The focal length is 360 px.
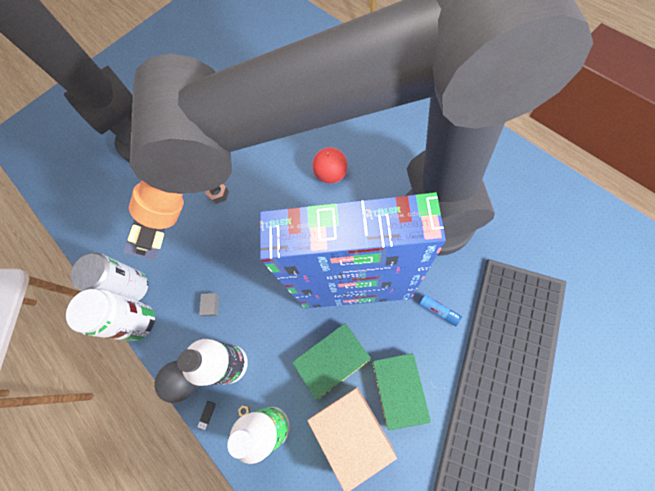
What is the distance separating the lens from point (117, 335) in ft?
1.938

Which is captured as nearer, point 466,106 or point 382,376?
point 466,106

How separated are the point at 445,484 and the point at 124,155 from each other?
851 mm

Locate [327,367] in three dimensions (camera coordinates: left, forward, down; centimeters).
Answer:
(0.1, 58.1, 19.9)

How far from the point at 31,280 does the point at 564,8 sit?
151.3 centimetres

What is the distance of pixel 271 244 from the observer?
0.378m

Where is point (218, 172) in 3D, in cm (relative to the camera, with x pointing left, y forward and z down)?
(13.0, 42.4, -8.7)

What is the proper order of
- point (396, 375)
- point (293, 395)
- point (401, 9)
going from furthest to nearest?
1. point (293, 395)
2. point (396, 375)
3. point (401, 9)

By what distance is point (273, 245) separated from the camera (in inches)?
14.85

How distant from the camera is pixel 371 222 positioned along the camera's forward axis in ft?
1.231

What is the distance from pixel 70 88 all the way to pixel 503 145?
79.3 cm

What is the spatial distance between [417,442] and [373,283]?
0.887ft

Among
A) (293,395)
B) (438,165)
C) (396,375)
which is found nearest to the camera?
(438,165)

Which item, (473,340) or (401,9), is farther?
(473,340)

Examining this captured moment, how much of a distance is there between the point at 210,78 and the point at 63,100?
2.522ft

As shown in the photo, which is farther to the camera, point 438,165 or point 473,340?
point 473,340

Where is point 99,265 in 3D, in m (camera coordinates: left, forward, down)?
(0.373, 0.585, 0.033)

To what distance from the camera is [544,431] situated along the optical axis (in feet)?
1.799

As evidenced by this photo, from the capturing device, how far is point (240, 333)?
0.647m

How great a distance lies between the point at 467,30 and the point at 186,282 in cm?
61.7

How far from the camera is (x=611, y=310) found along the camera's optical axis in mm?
597

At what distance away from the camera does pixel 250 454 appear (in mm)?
457

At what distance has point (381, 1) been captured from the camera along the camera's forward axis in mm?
2058
